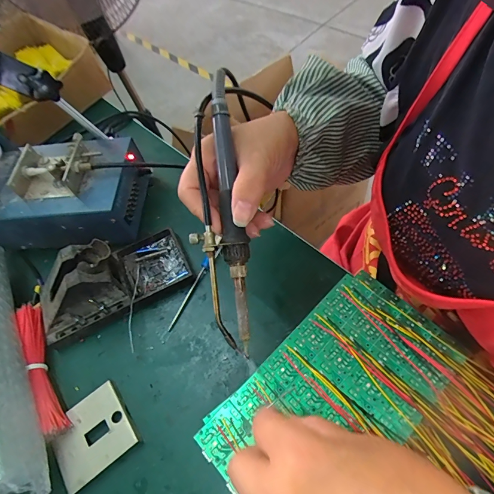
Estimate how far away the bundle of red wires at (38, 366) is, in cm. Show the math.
Endpoints: (23, 304), (58, 433)
Actual size ≈ 12.7 cm
Apparent size = √((58 − 23)² + (433 − 304)²) = 134 px
Focal length ≈ 340 px
Depth = focal length × actual size / apparent size = 340 × 12.7 / 134 = 32.2 cm
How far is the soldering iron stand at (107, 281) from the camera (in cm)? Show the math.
Endpoints: (42, 310), (177, 236)
Actual size ≈ 16.1 cm
Apparent size = √((177 − 42)² + (310 − 236)²) = 154 px
Depth = focal length × actual size / apparent size = 340 × 16.1 / 154 = 35.5 cm
